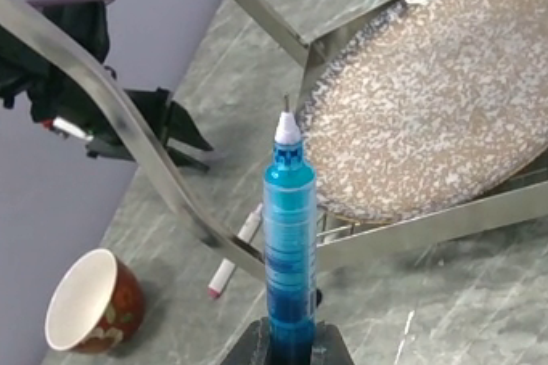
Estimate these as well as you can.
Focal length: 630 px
(1) Find the depth of the small bowl.
Solution: approx. 67.3 centimetres
(2) Width across the small bowl, please.
Solution: approx. 11.2 centimetres
(3) Which one's nearer, the blue pen at (291, 188) or the glittery plate?
Solution: the blue pen
